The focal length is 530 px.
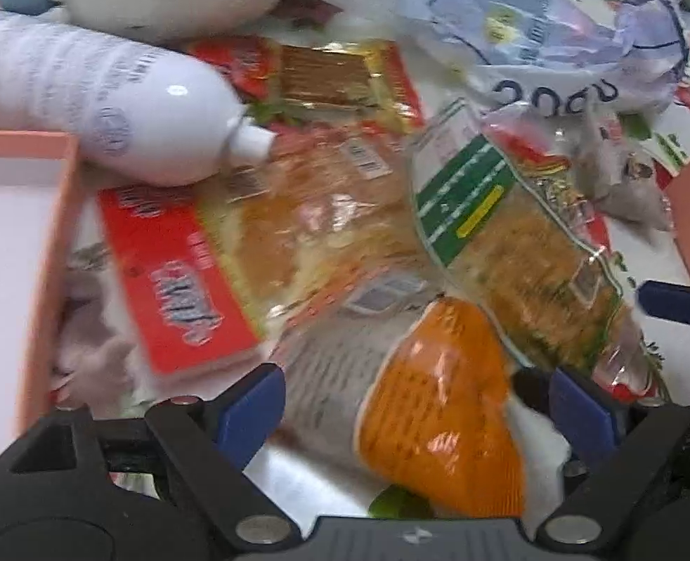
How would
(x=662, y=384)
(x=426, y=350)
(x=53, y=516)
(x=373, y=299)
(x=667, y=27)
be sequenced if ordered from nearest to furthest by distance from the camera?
1. (x=53, y=516)
2. (x=426, y=350)
3. (x=373, y=299)
4. (x=662, y=384)
5. (x=667, y=27)

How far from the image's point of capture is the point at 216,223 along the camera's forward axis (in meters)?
0.23

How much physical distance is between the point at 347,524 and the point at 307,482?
0.13m

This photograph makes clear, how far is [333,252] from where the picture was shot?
232mm

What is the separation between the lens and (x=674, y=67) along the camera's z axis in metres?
0.31

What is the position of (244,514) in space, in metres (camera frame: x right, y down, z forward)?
(-0.015, 0.032, 0.067)

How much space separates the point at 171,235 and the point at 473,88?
0.21m

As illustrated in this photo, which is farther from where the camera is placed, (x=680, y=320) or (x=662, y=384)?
(x=662, y=384)

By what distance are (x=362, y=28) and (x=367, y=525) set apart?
336mm

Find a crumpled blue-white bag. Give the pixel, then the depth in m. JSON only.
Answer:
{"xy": [527, 21], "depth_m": 0.329}

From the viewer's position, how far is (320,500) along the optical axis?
0.601ft

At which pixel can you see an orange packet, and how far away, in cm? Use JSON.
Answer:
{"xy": [443, 394], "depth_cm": 17.3}

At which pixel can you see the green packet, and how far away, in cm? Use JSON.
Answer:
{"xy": [513, 232], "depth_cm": 24.0}

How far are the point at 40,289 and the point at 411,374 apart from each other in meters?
0.14

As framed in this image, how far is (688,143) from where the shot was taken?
1.225ft

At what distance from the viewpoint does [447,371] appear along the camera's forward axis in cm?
17.6

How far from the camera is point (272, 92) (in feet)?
0.83

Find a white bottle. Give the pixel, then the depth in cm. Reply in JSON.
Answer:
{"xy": [70, 91], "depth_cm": 18.9}

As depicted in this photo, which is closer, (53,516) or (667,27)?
(53,516)

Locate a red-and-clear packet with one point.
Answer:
(197, 267)

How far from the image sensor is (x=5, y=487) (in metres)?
0.06

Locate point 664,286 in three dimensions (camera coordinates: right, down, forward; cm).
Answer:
(15.1, 0.4, 21.8)
